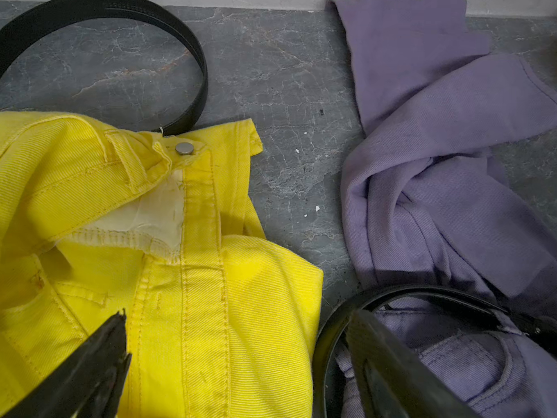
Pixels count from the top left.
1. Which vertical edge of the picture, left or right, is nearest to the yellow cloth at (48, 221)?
left
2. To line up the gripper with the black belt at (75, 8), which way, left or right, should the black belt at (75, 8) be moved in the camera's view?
right
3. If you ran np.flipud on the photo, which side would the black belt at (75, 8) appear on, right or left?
left
